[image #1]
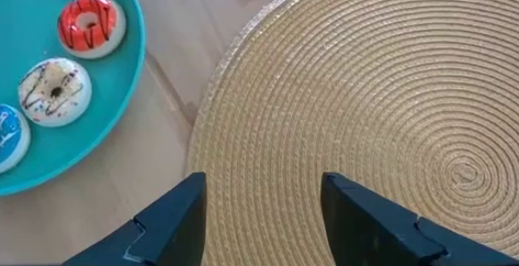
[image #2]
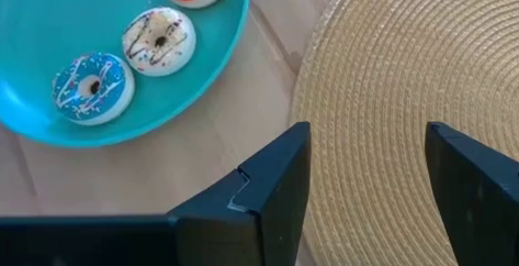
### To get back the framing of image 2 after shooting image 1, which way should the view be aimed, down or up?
down

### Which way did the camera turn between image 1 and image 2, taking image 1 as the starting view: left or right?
left

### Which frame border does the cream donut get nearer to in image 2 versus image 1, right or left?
right

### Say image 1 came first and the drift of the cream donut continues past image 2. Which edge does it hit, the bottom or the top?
the top

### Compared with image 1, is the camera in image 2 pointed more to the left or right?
left

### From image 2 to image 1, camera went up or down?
up

